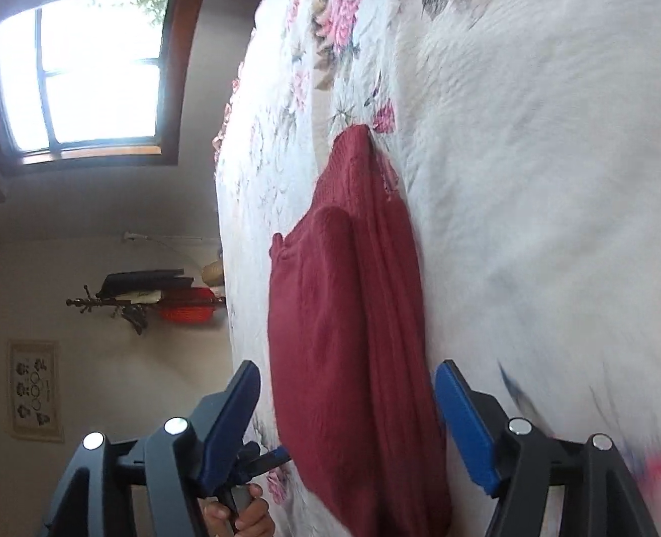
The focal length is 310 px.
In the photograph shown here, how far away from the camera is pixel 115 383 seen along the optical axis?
78.96 inches

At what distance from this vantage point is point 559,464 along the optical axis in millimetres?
49

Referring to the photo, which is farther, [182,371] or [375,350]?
[182,371]

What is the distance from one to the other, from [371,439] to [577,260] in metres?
0.124

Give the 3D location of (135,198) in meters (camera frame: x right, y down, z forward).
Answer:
(-1.666, -0.625, 2.214)

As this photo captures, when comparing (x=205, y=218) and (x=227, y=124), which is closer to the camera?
(x=227, y=124)

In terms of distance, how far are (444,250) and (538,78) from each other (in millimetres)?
90

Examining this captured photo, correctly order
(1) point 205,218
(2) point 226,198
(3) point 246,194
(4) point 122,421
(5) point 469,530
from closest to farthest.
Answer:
(5) point 469,530 < (3) point 246,194 < (2) point 226,198 < (4) point 122,421 < (1) point 205,218

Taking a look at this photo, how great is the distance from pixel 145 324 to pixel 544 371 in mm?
2693

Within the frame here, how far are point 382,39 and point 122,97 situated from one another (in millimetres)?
2221

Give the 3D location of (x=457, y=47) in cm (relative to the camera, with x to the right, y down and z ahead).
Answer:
(6.0, -11.1, 11.4)

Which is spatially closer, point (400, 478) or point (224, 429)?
point (224, 429)

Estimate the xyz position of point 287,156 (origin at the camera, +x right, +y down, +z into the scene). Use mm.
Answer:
(-70, -179, 468)

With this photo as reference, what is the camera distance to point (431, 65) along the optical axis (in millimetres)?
133

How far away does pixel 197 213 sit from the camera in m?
2.614

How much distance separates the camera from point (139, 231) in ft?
8.531

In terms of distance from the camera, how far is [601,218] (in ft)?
0.217

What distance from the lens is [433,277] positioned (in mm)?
145

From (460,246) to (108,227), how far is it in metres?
3.165

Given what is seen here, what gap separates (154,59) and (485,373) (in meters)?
2.139

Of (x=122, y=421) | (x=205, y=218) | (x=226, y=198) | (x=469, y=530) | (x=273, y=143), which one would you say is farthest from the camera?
(x=205, y=218)

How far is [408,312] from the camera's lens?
0.148 m

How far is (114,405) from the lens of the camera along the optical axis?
193.1 cm
